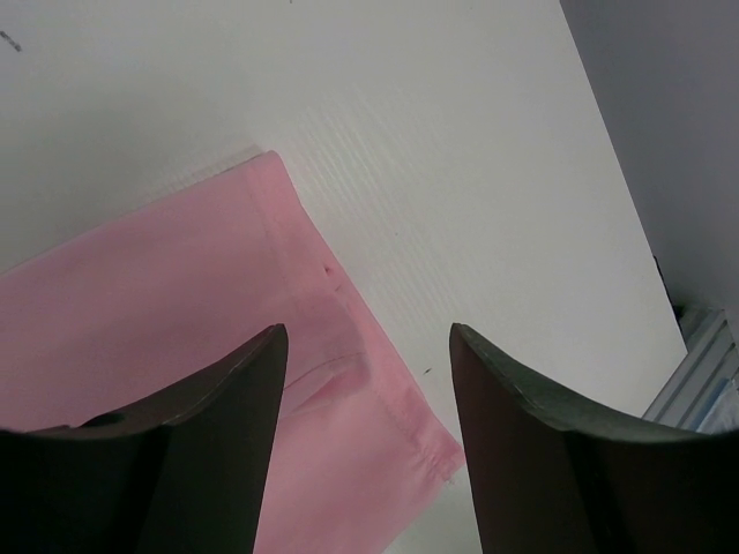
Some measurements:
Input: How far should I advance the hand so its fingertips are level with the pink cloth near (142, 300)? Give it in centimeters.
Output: 3 cm.
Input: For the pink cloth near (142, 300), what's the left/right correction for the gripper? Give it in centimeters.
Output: Looks like 9 cm left.
